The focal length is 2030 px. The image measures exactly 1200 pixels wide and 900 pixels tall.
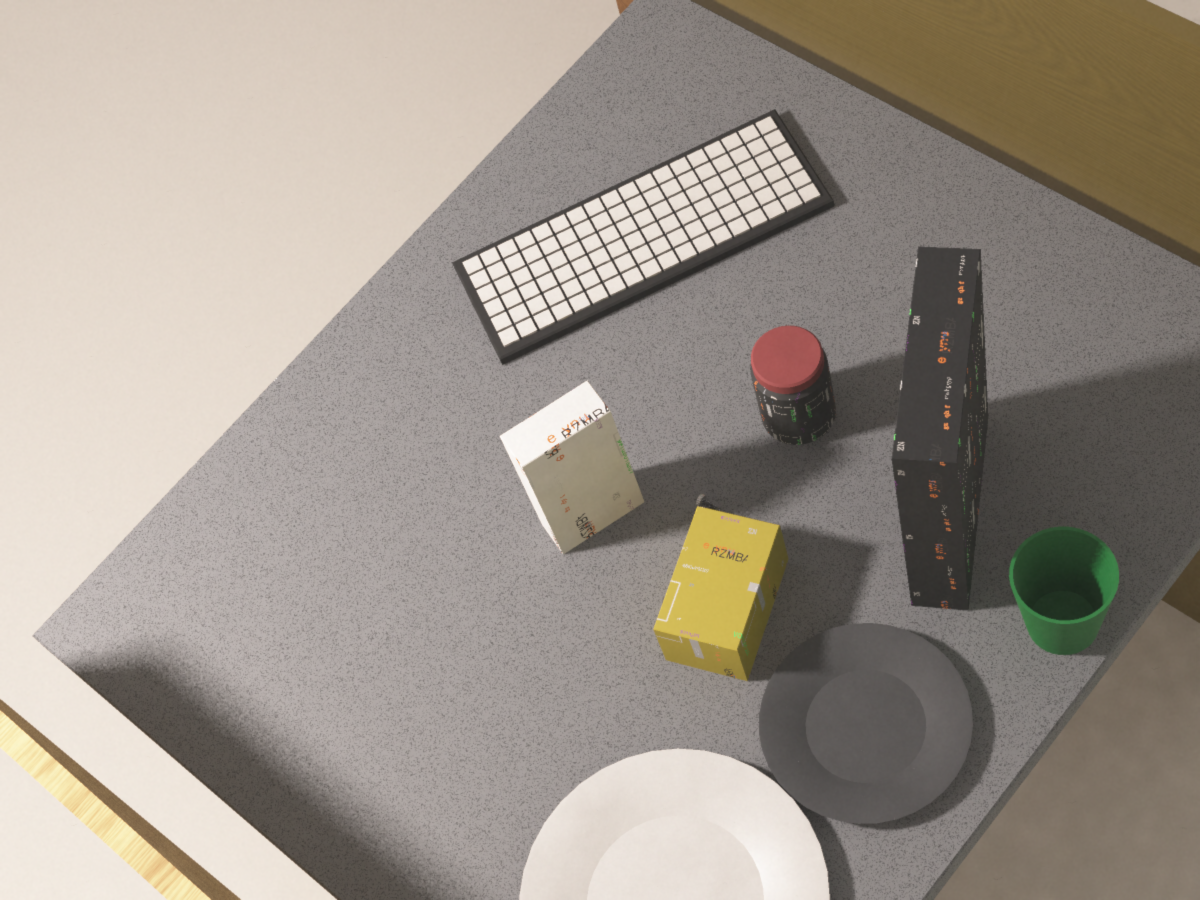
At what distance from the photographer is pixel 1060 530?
5.453ft

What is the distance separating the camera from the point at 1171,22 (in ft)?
5.517

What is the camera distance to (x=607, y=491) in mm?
1805

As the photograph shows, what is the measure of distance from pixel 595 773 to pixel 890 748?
0.252m

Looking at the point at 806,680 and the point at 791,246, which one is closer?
the point at 806,680

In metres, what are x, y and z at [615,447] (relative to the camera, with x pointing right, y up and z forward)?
(0.013, 0.002, 1.757)

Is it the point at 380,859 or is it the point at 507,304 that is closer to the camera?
the point at 380,859

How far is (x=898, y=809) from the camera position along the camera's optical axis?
5.445 feet

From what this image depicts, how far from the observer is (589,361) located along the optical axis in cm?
194.0

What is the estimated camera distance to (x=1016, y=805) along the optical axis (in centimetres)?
248.4

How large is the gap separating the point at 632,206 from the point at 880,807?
65.9cm

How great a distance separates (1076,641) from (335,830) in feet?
2.140

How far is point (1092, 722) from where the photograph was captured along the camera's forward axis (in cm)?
251.5

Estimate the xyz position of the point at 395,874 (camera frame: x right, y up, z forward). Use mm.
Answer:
(-175, -362, 1729)

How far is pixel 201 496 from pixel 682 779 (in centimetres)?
56.4

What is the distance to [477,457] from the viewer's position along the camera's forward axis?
6.274 ft

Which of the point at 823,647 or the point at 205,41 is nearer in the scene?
the point at 823,647
